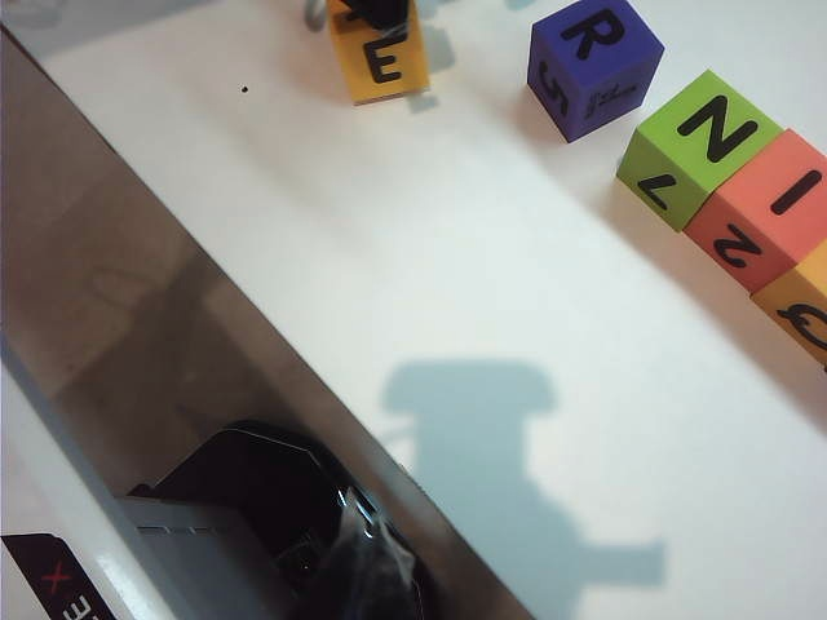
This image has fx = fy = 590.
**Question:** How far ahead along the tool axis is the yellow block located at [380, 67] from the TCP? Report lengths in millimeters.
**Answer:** 313 mm

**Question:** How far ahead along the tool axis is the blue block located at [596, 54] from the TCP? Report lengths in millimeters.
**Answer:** 276 mm

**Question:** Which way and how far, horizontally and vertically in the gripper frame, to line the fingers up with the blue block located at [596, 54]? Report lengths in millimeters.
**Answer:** 96 mm to the right; 33 mm up

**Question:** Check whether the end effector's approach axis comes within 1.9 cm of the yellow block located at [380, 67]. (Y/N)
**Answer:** N

